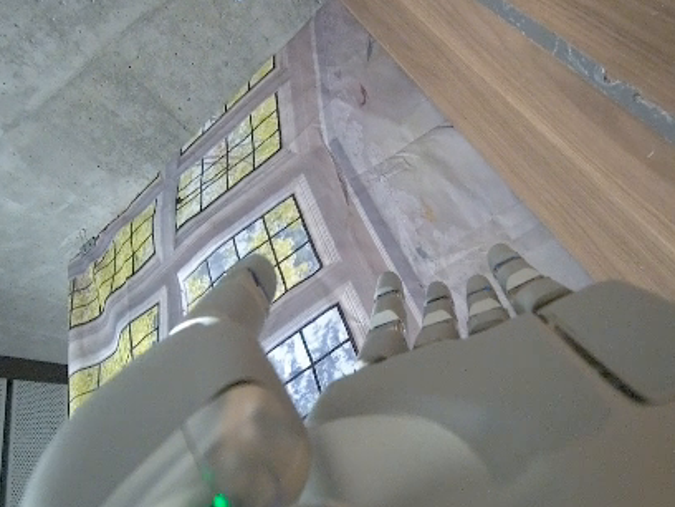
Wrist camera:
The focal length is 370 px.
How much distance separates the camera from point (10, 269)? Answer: approx. 1.181 meters
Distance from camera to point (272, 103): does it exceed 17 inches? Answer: yes
